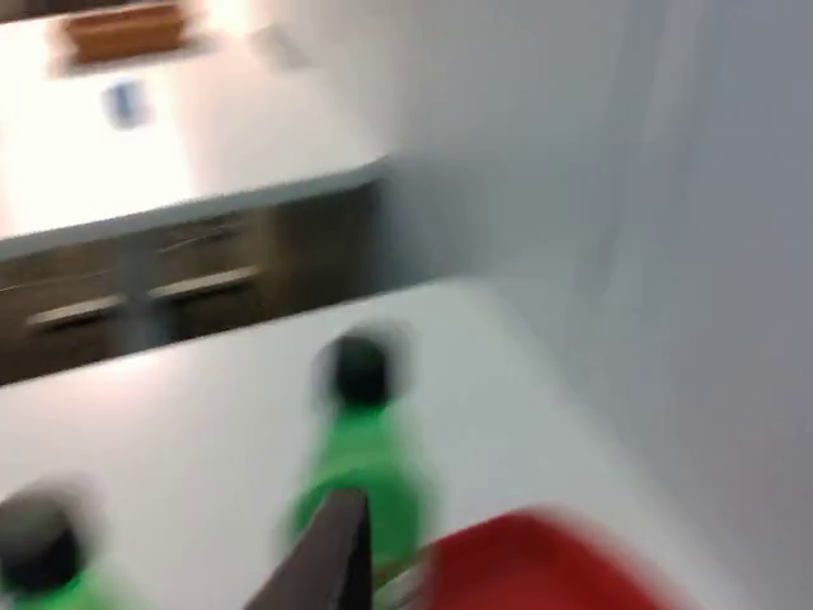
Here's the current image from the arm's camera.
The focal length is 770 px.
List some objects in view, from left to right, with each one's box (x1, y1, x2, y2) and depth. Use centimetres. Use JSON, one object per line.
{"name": "brown basket", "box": [62, 3, 185, 64], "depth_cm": 160.5}
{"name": "small blue object", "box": [109, 81, 140, 127], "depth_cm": 127.6}
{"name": "red tray", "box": [429, 513, 675, 610], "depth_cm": 49.8}

